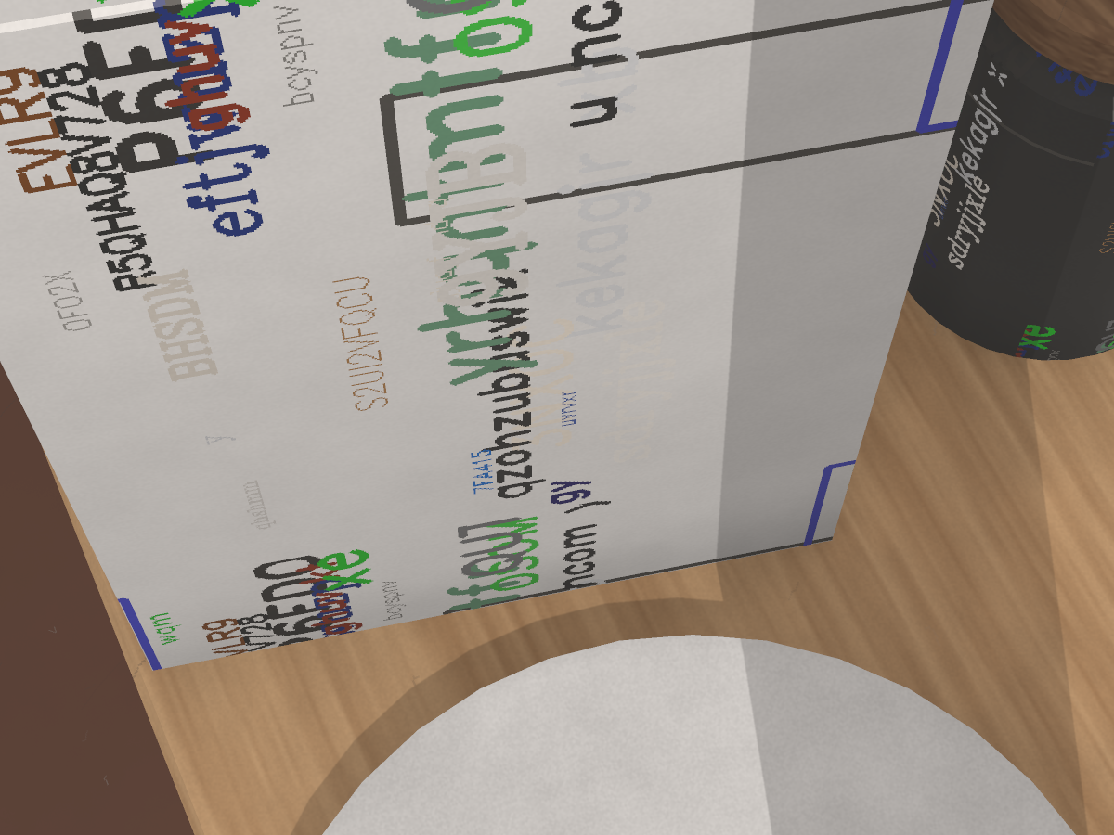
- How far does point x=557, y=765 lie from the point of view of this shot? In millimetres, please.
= 445
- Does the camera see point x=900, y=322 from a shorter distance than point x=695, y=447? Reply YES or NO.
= NO
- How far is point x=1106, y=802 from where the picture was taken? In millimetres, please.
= 455
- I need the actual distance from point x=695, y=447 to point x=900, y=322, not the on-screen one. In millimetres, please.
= 104
